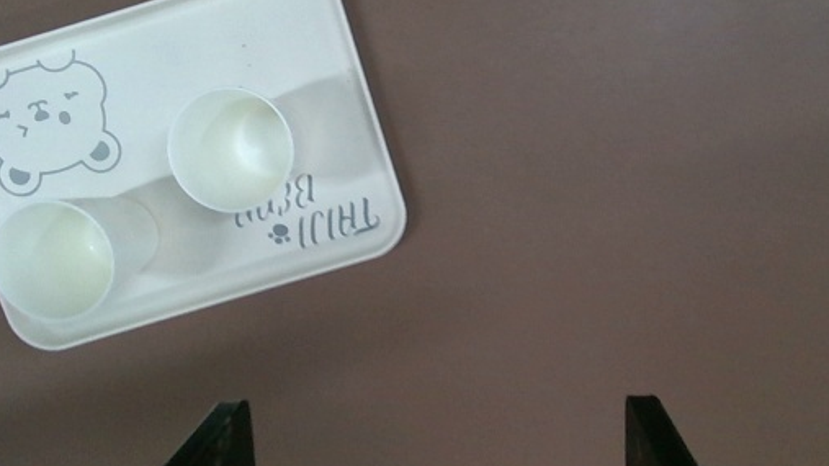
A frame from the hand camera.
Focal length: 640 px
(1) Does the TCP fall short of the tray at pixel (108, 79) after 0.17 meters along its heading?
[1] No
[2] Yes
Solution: [2]
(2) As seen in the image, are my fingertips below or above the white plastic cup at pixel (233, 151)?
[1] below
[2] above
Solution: [1]
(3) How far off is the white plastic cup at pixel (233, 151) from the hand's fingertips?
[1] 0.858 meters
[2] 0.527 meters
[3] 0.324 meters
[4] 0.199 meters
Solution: [3]
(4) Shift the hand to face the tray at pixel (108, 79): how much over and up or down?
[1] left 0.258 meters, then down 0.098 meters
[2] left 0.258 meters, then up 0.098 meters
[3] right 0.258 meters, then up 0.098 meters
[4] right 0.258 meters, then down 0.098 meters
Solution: [2]
